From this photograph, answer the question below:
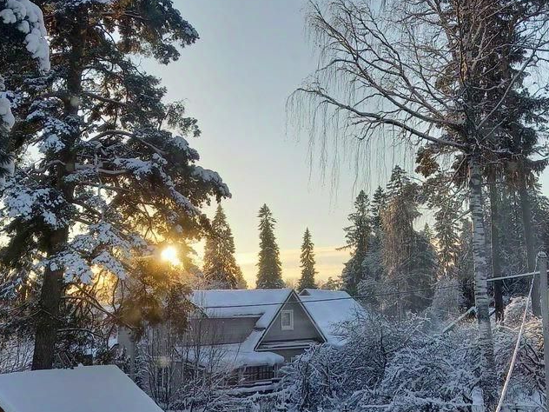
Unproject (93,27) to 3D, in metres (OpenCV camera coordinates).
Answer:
(-3.97, -3.94, 13.95)

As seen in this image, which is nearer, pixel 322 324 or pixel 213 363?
pixel 213 363

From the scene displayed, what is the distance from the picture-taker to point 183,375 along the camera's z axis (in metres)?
23.6

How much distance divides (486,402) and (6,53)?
1428 cm

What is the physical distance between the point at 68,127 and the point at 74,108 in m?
1.64

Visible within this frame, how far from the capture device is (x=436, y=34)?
13.0 metres

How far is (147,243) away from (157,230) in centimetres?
105

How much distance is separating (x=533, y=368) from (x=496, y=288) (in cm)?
867

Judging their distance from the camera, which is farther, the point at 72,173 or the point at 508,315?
the point at 508,315

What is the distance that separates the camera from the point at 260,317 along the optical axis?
33.7 meters

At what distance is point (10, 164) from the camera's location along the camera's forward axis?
792 centimetres

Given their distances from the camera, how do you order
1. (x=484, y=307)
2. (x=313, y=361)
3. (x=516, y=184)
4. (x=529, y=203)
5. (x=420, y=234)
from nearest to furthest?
(x=484, y=307), (x=516, y=184), (x=313, y=361), (x=529, y=203), (x=420, y=234)

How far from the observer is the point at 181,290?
14895mm

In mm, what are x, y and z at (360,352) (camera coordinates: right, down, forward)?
(3205, 5406, 23918)

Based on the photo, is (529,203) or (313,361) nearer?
(313,361)

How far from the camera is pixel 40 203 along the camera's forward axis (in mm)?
12674

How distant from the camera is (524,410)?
65.5ft

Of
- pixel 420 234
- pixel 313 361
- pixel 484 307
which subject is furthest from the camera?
pixel 420 234

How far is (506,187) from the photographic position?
2332cm

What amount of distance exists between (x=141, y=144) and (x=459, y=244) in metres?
39.9

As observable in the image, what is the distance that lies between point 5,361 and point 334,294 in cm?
2346

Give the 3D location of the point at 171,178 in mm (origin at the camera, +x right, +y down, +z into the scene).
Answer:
(-2329, -642, 14590)

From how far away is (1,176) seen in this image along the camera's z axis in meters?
7.94
